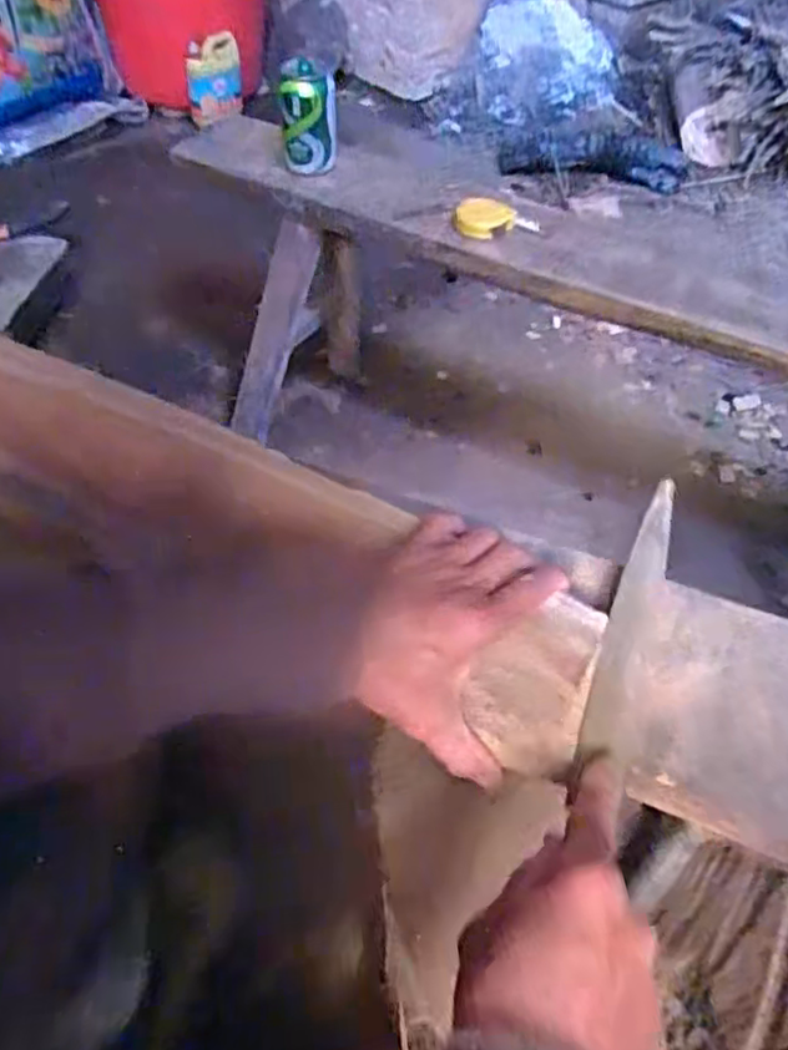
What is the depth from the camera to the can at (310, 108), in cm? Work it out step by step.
Edges: (306, 57), (308, 176)
Real size parallel to the image plane: about 13.9 cm
Apparent size = sqrt((308 - 306)^2 + (176 - 57)^2) = 119 px
Focal length: about 760 px
Distance = focal length * real size / apparent size = 760 * 13.9 / 119 = 88.8 cm
